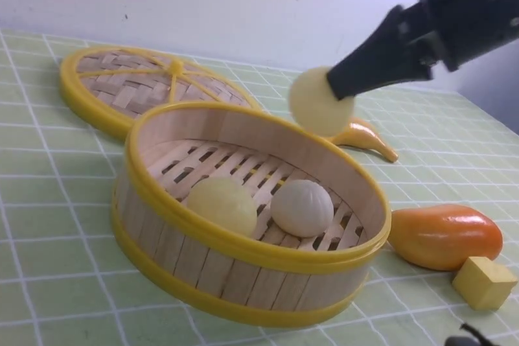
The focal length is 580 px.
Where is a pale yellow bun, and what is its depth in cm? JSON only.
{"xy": [321, 114], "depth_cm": 48.7}
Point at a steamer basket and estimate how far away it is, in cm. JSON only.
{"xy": [273, 279], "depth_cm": 38.8}
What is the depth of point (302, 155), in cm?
55.2
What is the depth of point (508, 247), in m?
0.66
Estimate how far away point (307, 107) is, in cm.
48.7
